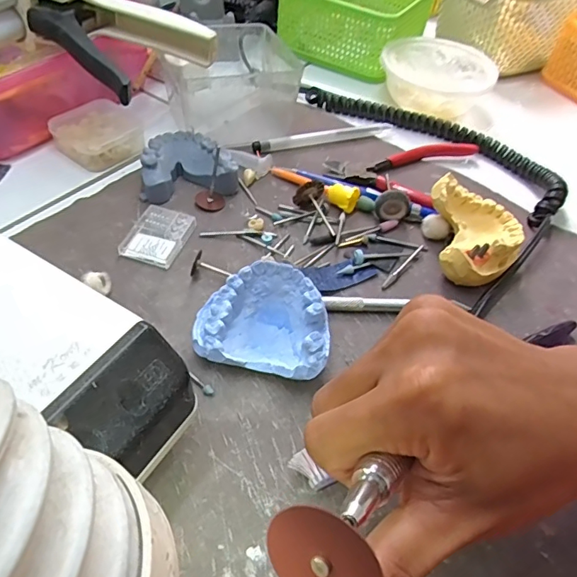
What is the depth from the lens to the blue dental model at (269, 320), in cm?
26.2
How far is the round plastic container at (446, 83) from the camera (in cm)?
46.5
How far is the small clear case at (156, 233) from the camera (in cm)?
31.9
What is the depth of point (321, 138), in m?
0.409
